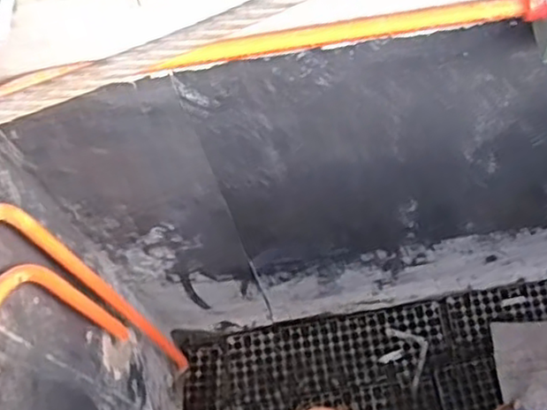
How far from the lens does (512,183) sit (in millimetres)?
1082

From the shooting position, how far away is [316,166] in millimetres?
967

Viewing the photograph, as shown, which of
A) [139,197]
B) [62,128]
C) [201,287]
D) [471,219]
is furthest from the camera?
[201,287]

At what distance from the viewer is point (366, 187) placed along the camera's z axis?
3.434 feet

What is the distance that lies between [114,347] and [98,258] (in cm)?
15.4

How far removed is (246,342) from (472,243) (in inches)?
23.41

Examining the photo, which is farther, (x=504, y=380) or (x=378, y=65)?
(x=504, y=380)

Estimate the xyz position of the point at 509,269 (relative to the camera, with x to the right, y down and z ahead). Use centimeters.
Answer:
(53.7, 14.8, 146.7)

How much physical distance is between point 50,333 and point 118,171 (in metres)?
0.236

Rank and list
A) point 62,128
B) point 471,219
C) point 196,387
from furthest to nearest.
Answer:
point 196,387 → point 471,219 → point 62,128

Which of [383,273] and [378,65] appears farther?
[383,273]

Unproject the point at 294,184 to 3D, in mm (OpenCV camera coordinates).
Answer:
(34, -32, 1013)

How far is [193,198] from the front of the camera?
1032 mm

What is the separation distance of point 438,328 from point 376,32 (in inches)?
39.58

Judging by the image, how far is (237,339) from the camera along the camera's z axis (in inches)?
62.75

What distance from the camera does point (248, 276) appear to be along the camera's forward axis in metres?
1.337

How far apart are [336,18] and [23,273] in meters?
0.464

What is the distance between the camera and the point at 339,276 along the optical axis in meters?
1.384

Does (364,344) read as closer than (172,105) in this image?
No

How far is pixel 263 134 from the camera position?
0.885 m

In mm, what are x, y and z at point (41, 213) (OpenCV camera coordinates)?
(-309, 11, 937)

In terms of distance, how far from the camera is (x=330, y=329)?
62.42 inches

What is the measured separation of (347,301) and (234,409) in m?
0.352
